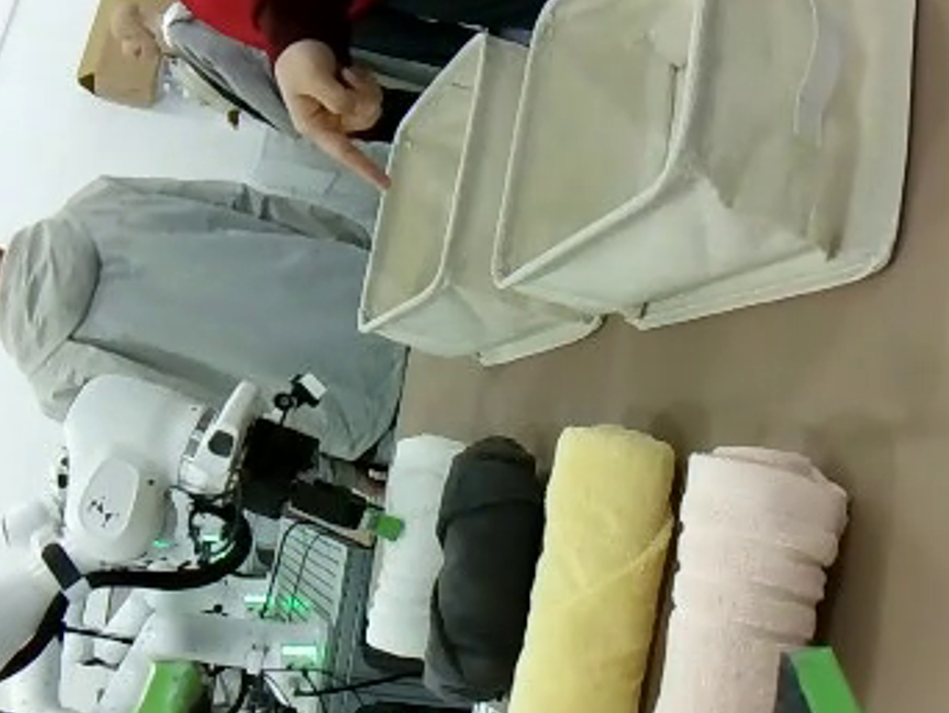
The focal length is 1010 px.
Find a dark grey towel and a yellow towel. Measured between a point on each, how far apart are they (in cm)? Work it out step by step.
Dark grey towel: pixel (489, 520), depth ≈ 78.2 cm
Yellow towel: pixel (595, 606), depth ≈ 58.8 cm
Difference in the image plane ≈ 7.4 cm
Depth difference = 78.2 − 58.8 = 19.4 cm
Total distance = √(difference in the image plane² + depth difference²) = √(7.4² + 19.4²) = 20.8 cm
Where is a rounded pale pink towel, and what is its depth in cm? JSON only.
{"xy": [761, 514], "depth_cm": 44.8}
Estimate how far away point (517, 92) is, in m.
0.74
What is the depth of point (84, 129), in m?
4.63
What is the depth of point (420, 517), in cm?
93.3
